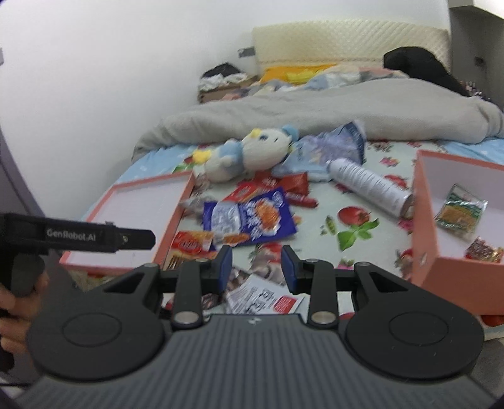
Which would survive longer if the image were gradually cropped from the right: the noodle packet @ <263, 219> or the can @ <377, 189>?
the noodle packet
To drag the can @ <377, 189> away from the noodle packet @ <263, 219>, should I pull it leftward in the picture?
no
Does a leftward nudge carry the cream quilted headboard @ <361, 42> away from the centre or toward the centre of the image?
toward the centre
